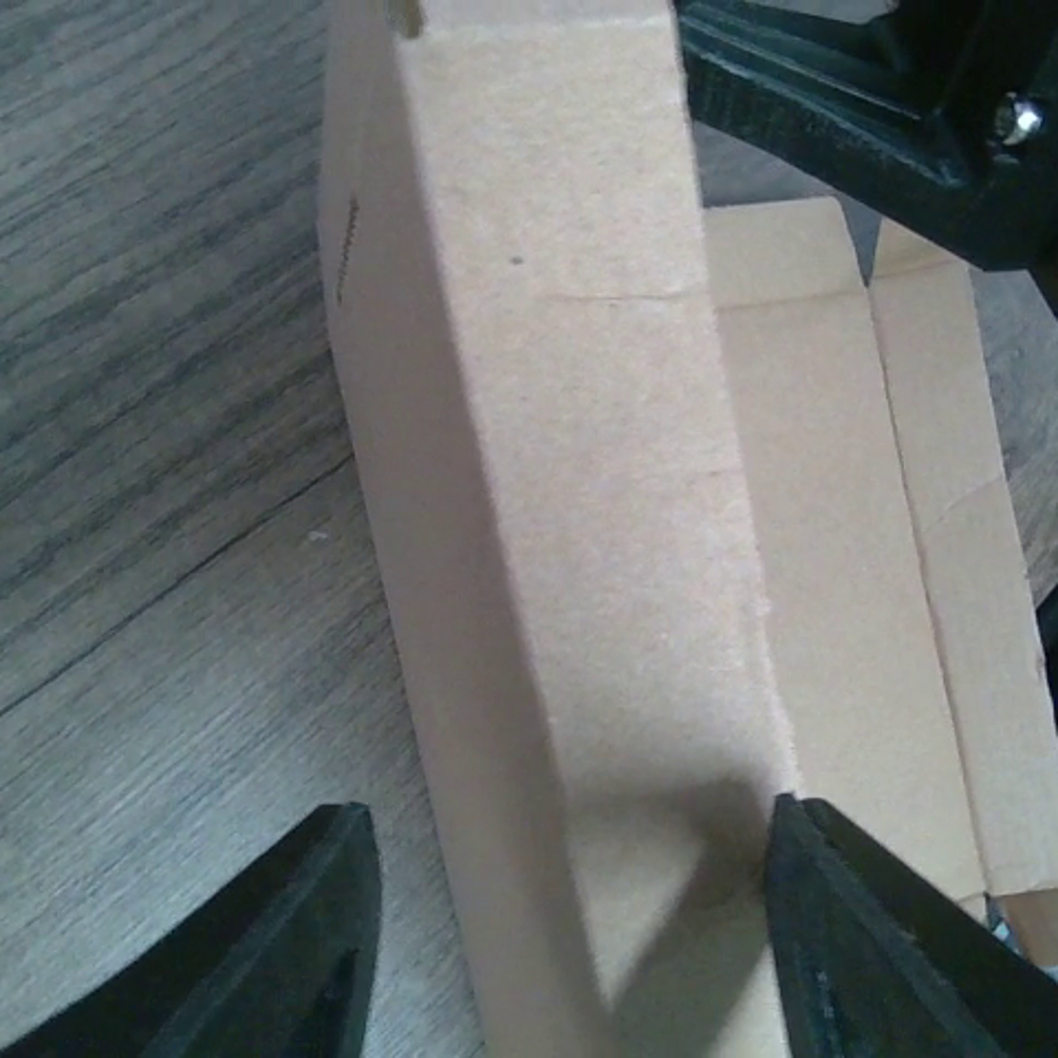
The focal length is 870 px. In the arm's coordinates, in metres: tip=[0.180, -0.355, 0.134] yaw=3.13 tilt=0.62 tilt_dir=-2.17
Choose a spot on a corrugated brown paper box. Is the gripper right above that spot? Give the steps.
Corrugated brown paper box: pixel (704, 567)
Where the gripper would land: (574, 851)
Error right in the picture ≈ 0.013 m
Error up in the picture ≈ 0.031 m
Picture right, in the arm's axes = (cos(yaw), sin(yaw)) = (cos(3.13), sin(3.13)) = (-1.000, 0.012)
Picture up, in the arm's axes = (-sin(yaw), cos(yaw)) = (-0.012, -1.000)
Move = error right × picture right + error up × picture up = 0.013 × (-1.000, 0.012) + 0.031 × (-0.012, -1.000) = (-0.013, -0.031) m
New position = tip + move = (0.180, -0.355) + (-0.013, -0.031) = (0.167, -0.386) m
Distance to move = √((-0.013)² + (-0.031)²) = 0.034 m
Lined up (within 0.02 m)? 0.034 ≥ 0.02, so no
